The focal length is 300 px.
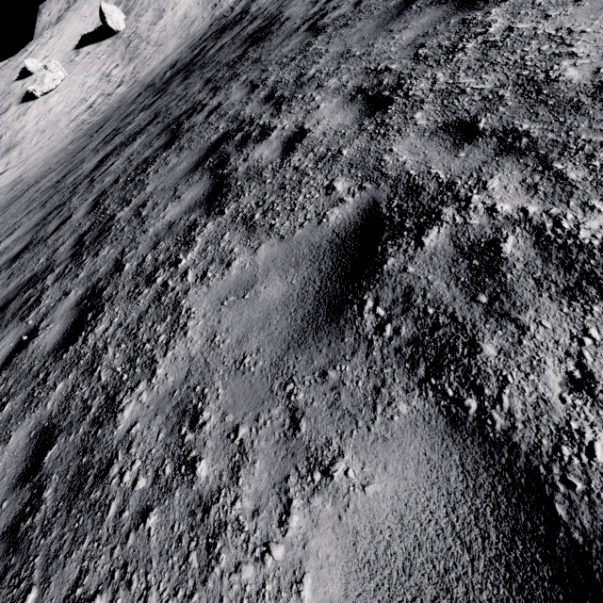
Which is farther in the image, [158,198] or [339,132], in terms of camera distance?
[158,198]

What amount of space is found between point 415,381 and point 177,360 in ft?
5.46

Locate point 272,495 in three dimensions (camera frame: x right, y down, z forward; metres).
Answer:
(-0.13, 0.90, 1.40)

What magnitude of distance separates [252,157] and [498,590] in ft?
14.2

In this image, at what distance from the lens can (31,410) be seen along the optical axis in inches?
105

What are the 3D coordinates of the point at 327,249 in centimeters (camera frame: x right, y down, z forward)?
(19, -39, 226)

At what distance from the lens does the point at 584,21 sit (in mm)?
2605

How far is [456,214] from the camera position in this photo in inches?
76.1

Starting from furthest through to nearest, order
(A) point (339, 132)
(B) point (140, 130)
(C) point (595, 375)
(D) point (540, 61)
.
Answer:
(B) point (140, 130)
(A) point (339, 132)
(D) point (540, 61)
(C) point (595, 375)

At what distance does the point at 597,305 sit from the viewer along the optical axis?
132 centimetres

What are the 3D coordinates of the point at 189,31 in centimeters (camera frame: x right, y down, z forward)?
(-879, -2126, 2375)

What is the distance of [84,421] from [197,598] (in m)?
1.59

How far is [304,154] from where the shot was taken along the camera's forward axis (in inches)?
133

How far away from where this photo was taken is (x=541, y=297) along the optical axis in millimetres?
1430

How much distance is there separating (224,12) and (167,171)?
2453 cm

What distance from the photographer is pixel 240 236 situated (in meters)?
2.92

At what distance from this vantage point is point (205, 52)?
47.2ft

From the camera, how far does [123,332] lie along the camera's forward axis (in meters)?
2.79

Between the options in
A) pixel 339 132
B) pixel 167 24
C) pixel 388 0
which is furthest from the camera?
pixel 167 24

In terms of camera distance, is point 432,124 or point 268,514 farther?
point 432,124

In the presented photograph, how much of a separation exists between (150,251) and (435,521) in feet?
12.1

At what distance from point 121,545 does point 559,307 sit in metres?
2.45

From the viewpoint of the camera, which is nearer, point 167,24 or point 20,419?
point 20,419
